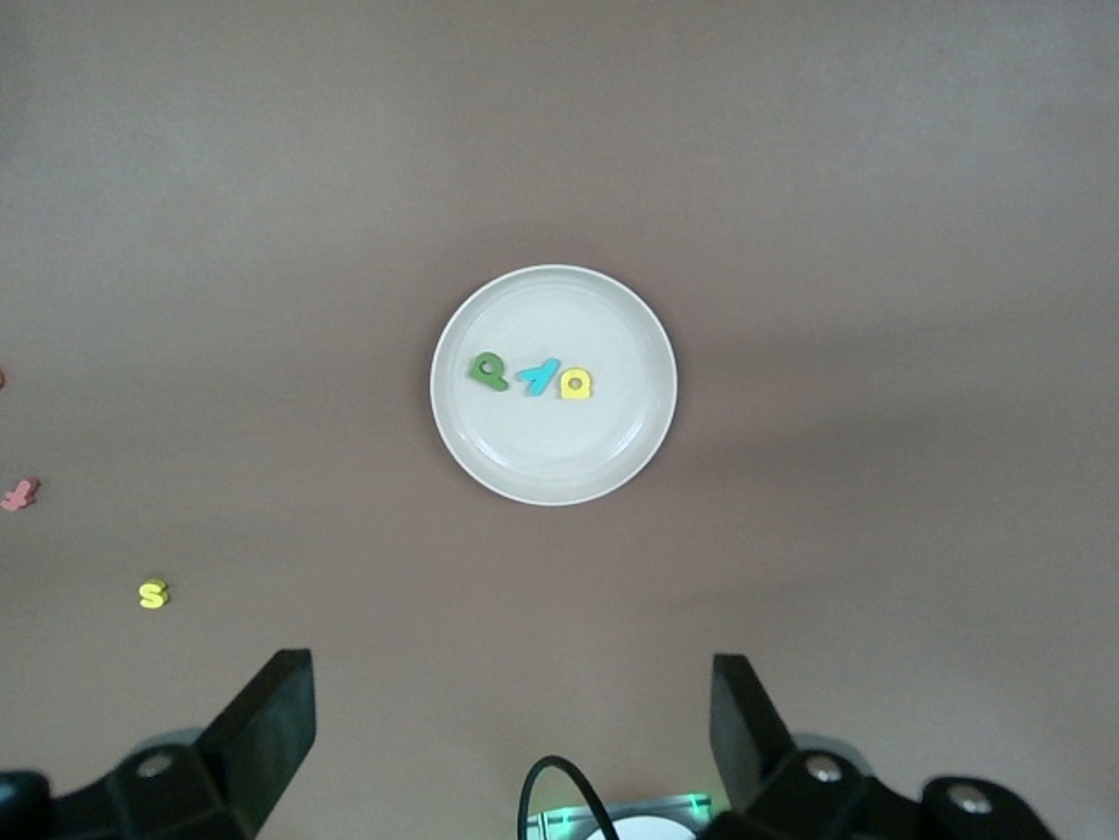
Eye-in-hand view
Can the hand, opened 300 millimetres, get around the plate seen at (553,368)? True or false? True
Along the viewing direction, how far away is the plate seen at (553,368) (millimetres)? A rough figure will do. Number only. 556
